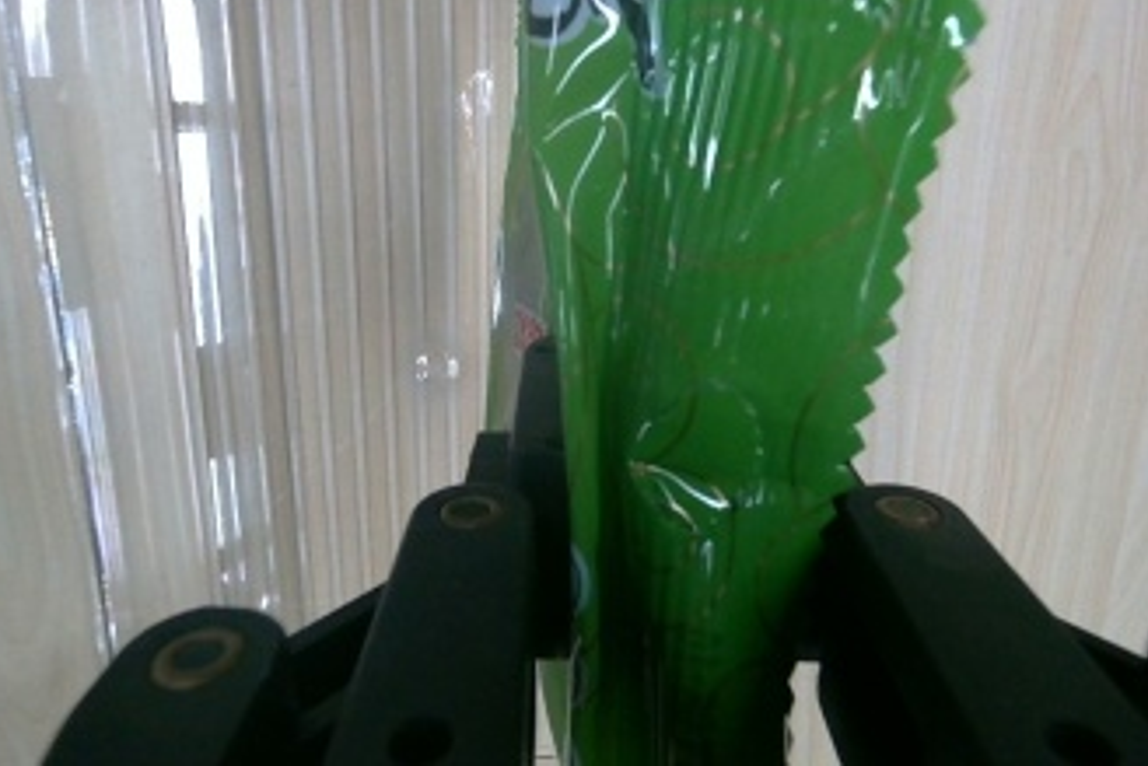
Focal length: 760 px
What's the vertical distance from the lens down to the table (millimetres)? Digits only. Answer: 243
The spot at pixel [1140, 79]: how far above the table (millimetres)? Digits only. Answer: 0
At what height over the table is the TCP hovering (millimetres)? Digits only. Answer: 139
